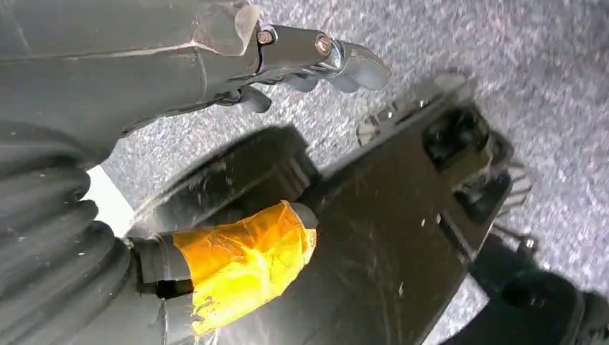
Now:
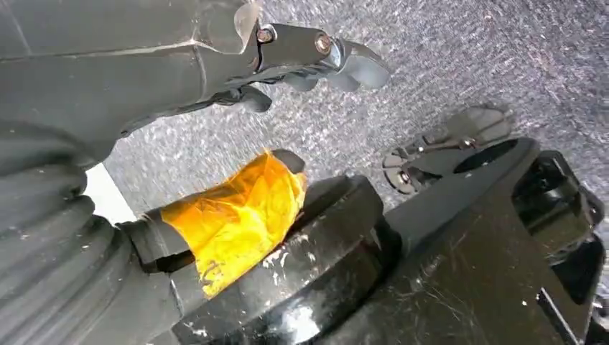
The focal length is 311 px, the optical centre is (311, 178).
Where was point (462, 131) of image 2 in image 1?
[428, 96]
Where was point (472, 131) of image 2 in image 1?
[437, 96]
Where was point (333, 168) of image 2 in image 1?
[310, 139]
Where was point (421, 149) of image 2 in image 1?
[390, 115]
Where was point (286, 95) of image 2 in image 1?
hidden
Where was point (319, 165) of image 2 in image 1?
hidden
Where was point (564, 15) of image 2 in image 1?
out of view
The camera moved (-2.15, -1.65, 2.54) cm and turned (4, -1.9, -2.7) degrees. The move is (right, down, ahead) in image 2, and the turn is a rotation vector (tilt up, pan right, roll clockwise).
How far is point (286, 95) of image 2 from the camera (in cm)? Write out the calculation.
In image 1: hidden, so can't triangulate
Estimated depth ≈ 65.6 cm
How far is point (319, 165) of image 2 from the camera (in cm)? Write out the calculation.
In image 1: hidden, so can't triangulate
Estimated depth ≈ 68.7 cm
